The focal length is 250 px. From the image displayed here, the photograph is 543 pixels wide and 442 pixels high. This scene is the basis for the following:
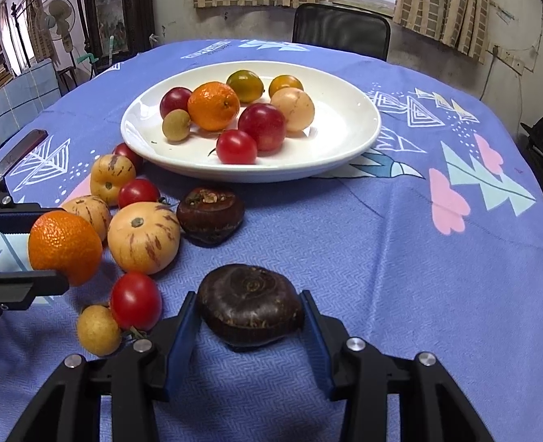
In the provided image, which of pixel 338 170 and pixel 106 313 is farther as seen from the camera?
pixel 338 170

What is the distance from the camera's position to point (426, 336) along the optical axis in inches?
4.45

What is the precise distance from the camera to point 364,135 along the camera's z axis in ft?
0.64

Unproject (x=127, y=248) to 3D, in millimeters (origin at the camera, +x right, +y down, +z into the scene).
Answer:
(-75, 14, 115)

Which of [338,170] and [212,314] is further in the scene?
[338,170]

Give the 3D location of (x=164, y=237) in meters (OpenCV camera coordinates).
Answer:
(-0.057, 0.009, 0.125)

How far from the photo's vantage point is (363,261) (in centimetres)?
14.4

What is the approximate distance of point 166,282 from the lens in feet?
0.44

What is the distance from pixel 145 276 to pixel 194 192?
63 millimetres

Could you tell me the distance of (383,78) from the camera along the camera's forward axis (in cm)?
37.9

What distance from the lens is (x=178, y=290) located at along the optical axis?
131 millimetres

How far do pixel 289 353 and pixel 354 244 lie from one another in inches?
3.09

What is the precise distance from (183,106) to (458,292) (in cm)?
27.3

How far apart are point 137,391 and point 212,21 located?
5.457 feet

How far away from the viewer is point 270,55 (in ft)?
1.41

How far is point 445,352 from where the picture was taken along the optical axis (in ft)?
0.34

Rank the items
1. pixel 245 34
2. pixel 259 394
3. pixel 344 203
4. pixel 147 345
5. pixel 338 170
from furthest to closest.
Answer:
pixel 245 34
pixel 338 170
pixel 344 203
pixel 259 394
pixel 147 345

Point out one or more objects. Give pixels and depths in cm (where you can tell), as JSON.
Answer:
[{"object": "white plate", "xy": [347, 130], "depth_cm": 22.7}, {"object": "blue tablecloth", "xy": [395, 253], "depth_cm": 14.4}, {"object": "dark water chestnut", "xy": [250, 305]}, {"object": "small tan longan", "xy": [99, 330], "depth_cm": 9.3}]
